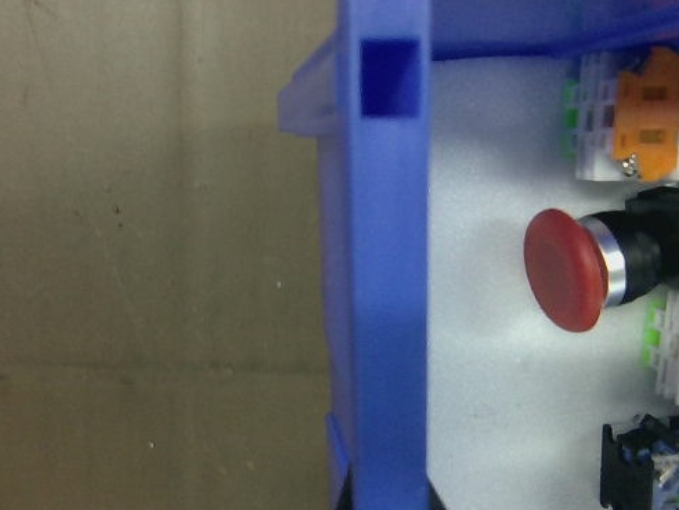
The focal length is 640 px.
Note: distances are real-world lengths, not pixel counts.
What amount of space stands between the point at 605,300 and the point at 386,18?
132 mm

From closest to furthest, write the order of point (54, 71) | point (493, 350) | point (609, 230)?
point (609, 230) → point (493, 350) → point (54, 71)

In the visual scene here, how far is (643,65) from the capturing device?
177 mm

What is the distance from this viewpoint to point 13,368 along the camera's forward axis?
0.302 meters

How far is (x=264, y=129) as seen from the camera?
11.04 inches

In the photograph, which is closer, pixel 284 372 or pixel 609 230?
pixel 609 230

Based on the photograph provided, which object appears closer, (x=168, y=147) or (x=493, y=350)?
(x=493, y=350)

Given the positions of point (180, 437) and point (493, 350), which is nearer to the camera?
point (493, 350)

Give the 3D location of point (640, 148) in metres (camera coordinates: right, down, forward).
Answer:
(0.084, -0.030, 0.179)

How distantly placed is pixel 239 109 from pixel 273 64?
0.024 meters

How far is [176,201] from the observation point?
286 millimetres

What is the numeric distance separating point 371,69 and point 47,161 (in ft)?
0.797

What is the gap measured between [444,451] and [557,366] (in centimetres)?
4.9

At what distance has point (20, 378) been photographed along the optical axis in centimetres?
30.3

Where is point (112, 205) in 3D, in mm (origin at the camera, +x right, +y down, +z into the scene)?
(-101, -22, 286)

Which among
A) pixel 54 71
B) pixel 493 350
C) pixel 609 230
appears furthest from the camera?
pixel 54 71

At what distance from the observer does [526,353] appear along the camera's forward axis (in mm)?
218

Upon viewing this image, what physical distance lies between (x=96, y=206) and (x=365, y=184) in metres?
0.237

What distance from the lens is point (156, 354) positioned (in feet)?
0.988

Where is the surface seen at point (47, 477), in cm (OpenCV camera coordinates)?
(-14.5, 11.0, 31.4)

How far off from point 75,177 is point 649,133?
0.229 m

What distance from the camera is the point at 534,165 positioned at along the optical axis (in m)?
0.205

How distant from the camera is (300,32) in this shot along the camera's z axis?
27.2cm
